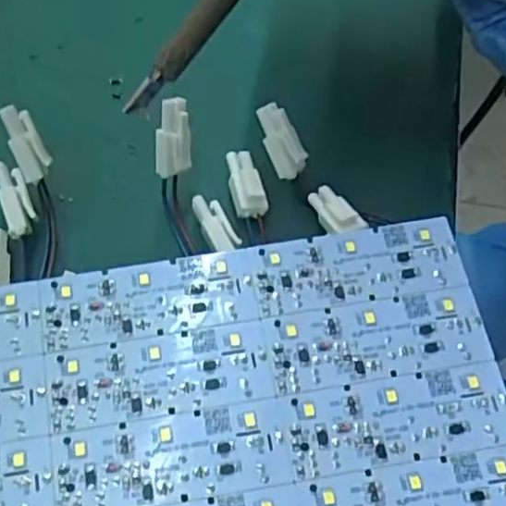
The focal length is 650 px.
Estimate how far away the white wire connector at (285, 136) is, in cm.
23.0
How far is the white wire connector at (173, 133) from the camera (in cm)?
22.0
